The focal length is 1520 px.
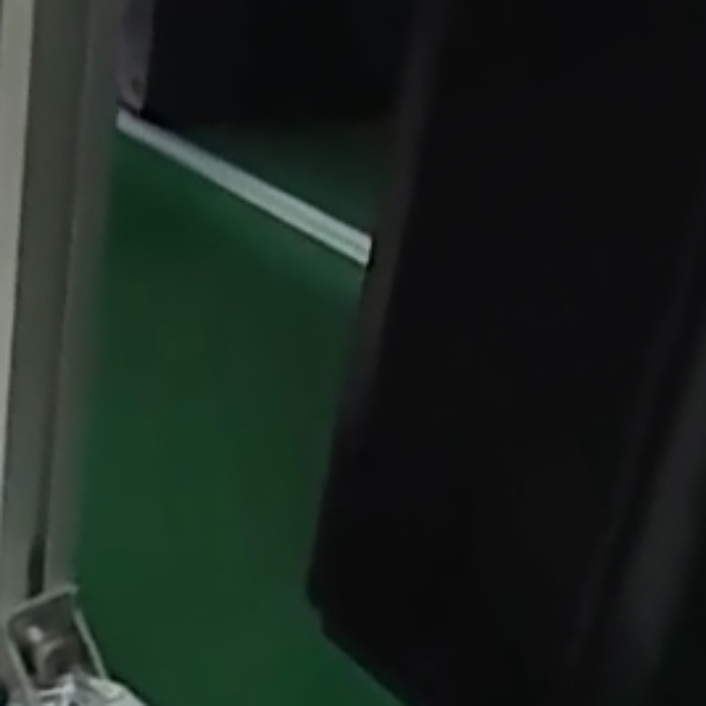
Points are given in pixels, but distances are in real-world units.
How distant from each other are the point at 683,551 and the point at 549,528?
54 millimetres

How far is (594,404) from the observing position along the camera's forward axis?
0.570 metres

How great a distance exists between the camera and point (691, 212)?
51.1cm

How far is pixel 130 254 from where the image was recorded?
1260 mm

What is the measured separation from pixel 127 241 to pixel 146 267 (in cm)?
3.4

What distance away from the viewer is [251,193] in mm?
1145

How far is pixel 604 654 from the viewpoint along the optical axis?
0.600 m

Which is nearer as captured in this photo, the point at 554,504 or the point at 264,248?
the point at 554,504

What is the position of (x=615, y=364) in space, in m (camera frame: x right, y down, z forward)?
(0.097, 0.004, 0.559)

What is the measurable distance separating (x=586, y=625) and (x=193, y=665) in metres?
0.503

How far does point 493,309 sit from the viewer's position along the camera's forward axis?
1.904 feet

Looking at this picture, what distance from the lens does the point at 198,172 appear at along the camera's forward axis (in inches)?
45.37

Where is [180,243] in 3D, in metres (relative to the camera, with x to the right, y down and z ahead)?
(-0.138, -0.087, 1.215)

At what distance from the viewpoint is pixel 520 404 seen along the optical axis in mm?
589

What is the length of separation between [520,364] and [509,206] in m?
0.062

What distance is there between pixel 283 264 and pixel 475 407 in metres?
0.621

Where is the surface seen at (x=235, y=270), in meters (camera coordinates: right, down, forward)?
(-0.094, -0.067, 1.221)

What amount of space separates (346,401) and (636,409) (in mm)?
139

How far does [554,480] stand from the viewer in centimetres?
58.9
